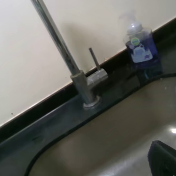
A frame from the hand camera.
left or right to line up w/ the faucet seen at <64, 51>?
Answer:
Left.
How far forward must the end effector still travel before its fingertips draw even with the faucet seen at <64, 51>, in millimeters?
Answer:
Approximately 326 millimeters.
